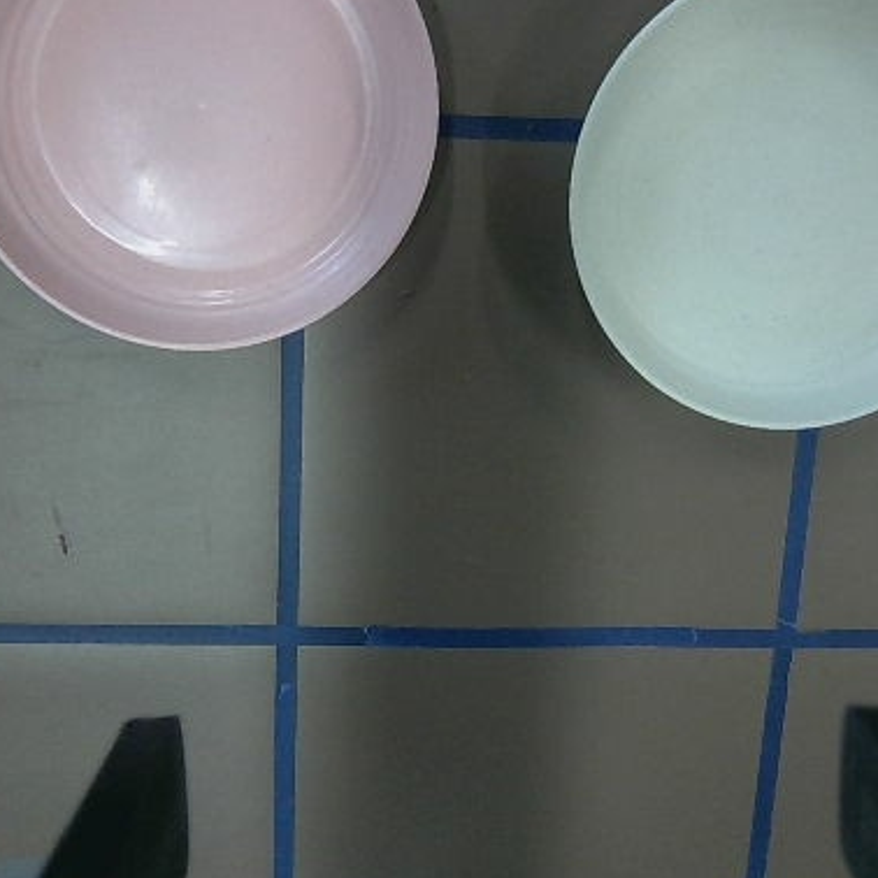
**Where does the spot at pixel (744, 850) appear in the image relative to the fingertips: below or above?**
Below.

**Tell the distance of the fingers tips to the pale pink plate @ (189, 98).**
~35.9 centimetres.

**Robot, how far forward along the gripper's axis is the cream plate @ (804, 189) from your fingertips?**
~33.0 centimetres.

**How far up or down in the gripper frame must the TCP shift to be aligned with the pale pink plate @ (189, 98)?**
Up: 13.2 centimetres.

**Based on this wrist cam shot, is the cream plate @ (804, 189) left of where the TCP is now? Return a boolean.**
False

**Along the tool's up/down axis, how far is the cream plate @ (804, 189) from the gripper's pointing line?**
Up: 9.5 centimetres.

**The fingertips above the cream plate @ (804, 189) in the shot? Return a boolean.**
False.

